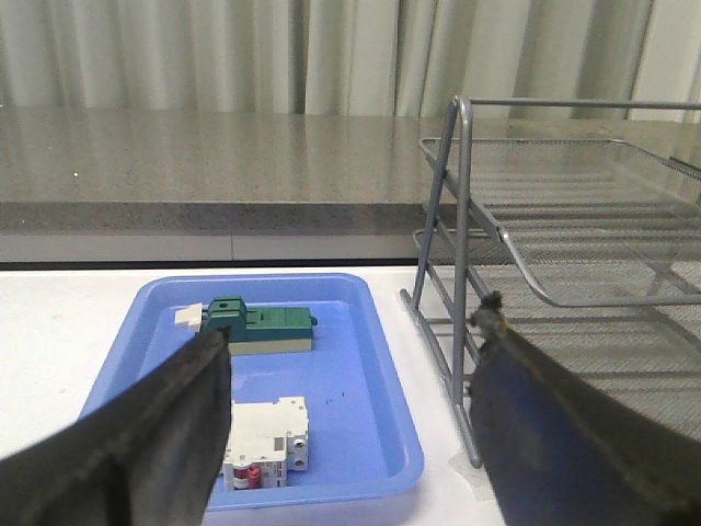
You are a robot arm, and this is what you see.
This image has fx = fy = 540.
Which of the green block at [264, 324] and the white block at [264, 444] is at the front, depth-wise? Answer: white block
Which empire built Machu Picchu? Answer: The Inca Empire
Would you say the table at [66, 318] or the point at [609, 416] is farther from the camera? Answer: table at [66, 318]
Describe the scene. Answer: A blue tray holds a dark green and pale object and a white object with a red part. A grey metal rack with mesh shelves stands to the right, and pale curtains hang in the background. Two dark, blurry gripper fingers reach in from the bottom.
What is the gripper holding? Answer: Nothing
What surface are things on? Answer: They are on a white tabletop.
